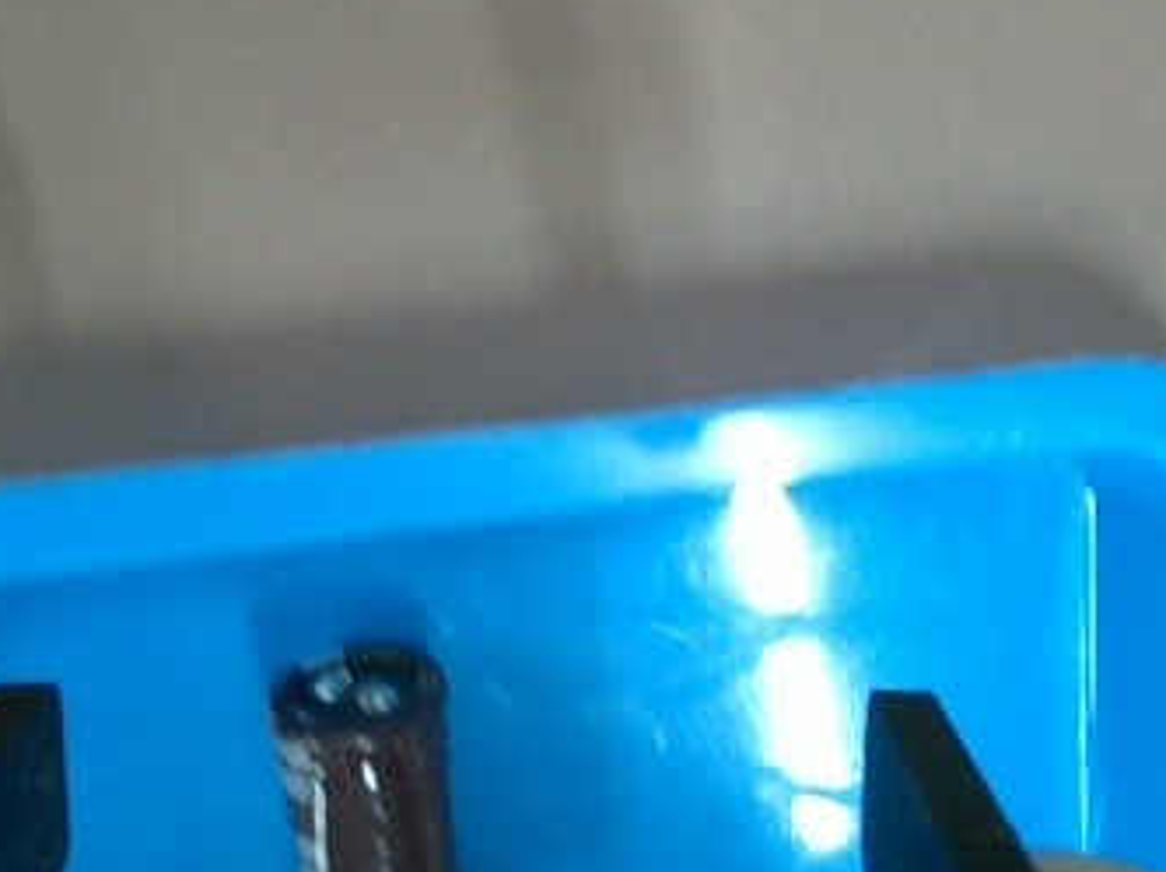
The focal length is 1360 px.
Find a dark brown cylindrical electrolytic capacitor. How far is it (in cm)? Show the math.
Location: (355, 716)
Endpoints: (300, 859), (450, 847)
Apparent size = √((450 − 300)² + (859 − 847)²) = 150 px
Physical size ≈ 2.4 cm
Depth = focal length × physical size / apparent size = 1360 × 2.4 / 150 = 21.8 cm
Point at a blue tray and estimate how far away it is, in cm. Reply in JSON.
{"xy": [667, 604], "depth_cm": 23.9}
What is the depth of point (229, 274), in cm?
22.3
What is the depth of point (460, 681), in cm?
24.0
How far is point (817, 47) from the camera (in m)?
0.222
